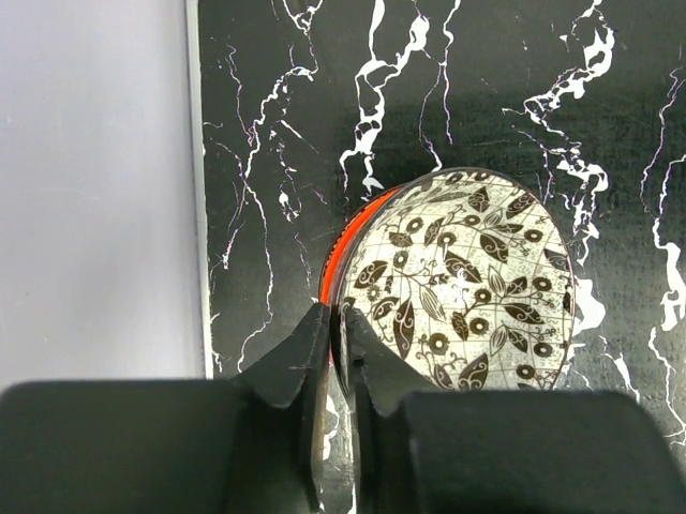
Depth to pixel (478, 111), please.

25.3 centimetres.

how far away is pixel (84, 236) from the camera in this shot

20.5 centimetres.

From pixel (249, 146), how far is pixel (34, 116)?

11.7 centimetres.

